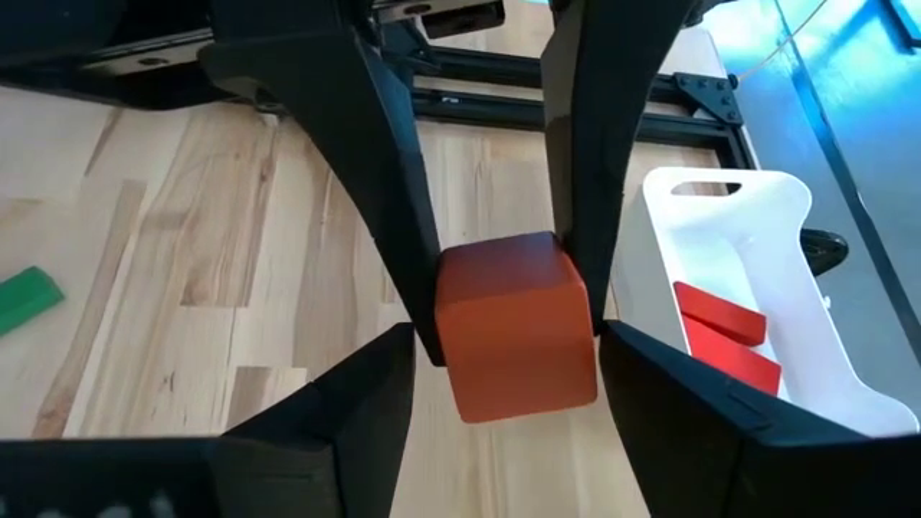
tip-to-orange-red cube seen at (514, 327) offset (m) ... left: 0.001, up: 0.006, back: 0.005
